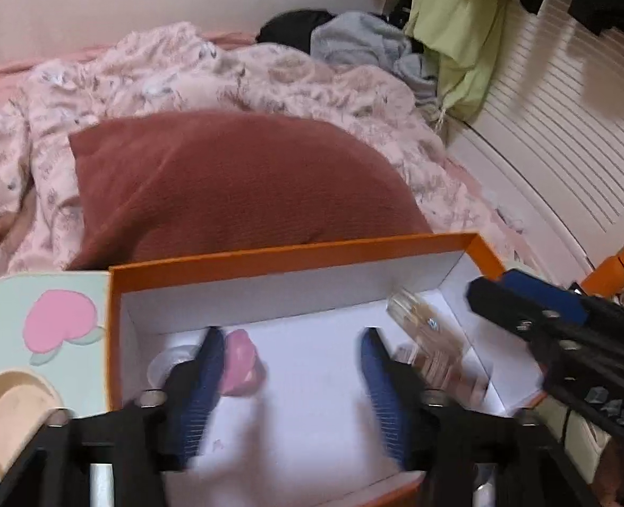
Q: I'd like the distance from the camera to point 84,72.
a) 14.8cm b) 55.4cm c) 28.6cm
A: b
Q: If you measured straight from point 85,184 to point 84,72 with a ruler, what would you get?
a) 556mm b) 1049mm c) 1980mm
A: a
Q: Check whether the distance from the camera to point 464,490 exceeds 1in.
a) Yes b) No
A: a
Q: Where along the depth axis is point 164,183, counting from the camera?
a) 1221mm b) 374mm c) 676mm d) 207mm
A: d
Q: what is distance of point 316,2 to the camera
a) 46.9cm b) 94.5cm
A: b
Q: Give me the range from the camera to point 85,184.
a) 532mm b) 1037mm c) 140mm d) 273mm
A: d
